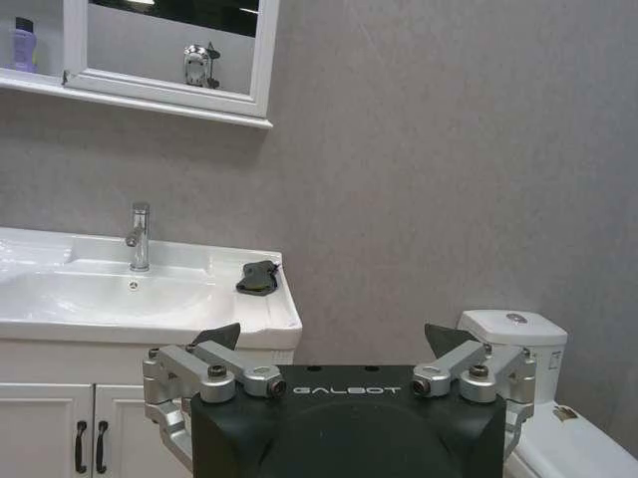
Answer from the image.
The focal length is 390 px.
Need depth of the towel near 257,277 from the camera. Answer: ~98 centimeters
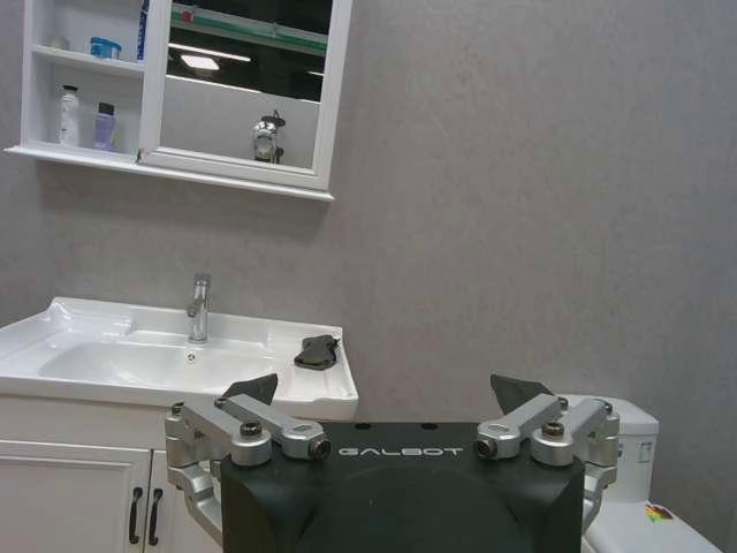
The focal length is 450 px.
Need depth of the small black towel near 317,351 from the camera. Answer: ~111 centimeters
